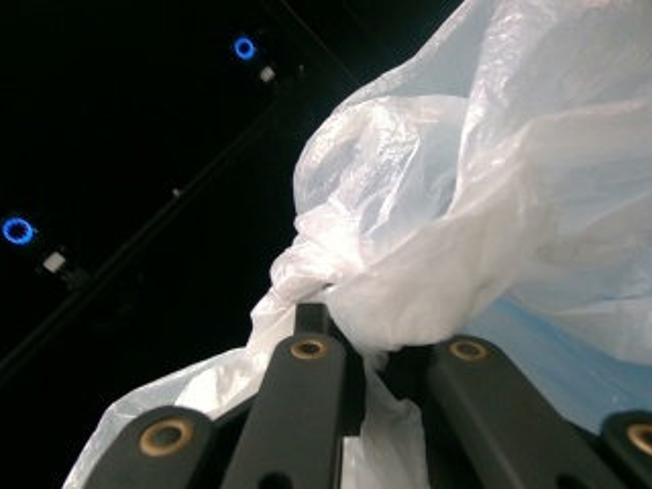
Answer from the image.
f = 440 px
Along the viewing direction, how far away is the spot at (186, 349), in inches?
Close to 44.5 inches.

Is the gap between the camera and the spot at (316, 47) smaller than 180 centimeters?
yes

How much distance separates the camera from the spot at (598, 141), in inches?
About 3.7 inches from the camera.

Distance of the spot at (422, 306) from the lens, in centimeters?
It's about 8.3 centimeters away.

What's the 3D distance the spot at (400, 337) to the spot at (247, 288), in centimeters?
Approximately 117.2 centimeters.

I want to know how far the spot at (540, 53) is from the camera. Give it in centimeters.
I'd estimate 10.6 centimeters.

